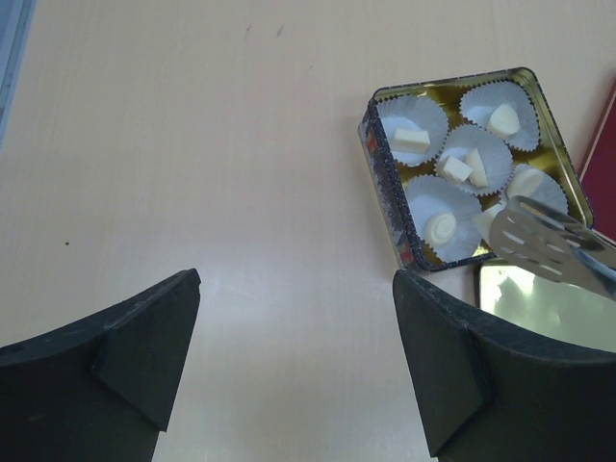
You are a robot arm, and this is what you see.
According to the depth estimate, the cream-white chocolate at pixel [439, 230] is 34.8 centimeters from the camera.
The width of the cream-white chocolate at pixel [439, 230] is 2.6 centimeters.
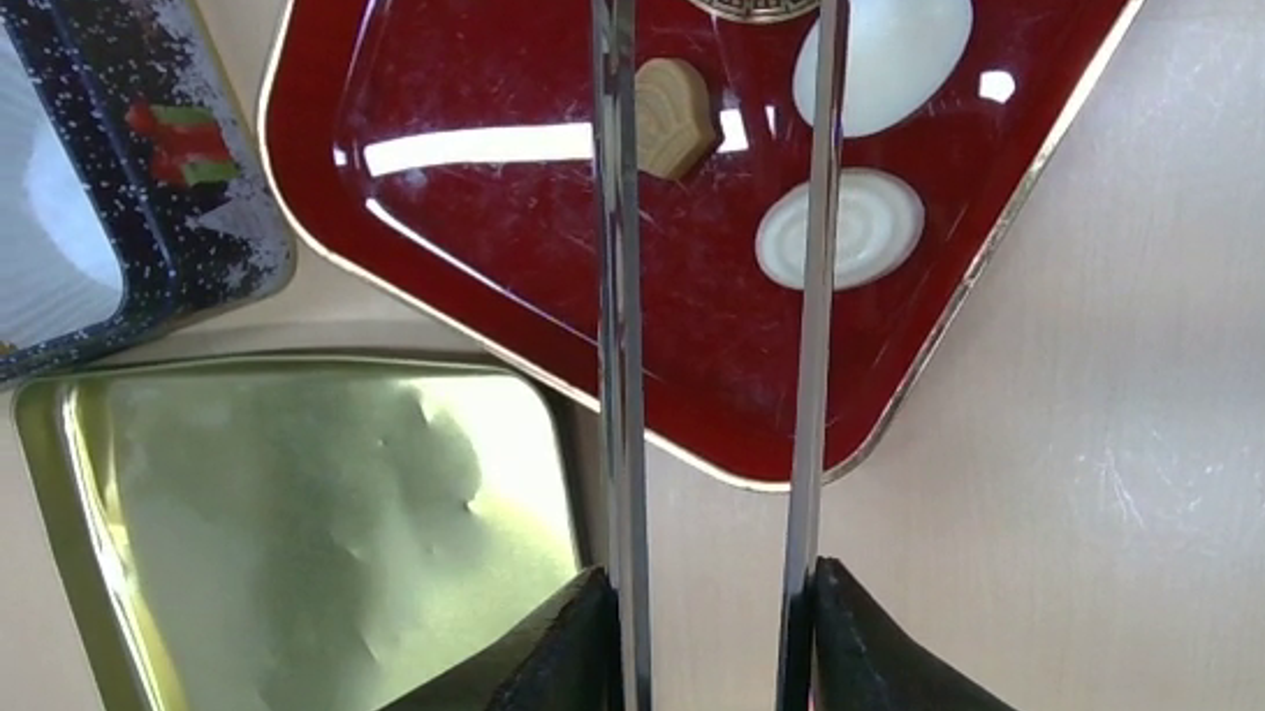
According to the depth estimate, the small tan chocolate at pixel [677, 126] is 20.1 centimeters from the camera.
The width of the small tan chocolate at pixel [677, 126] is 1.6 centimeters.
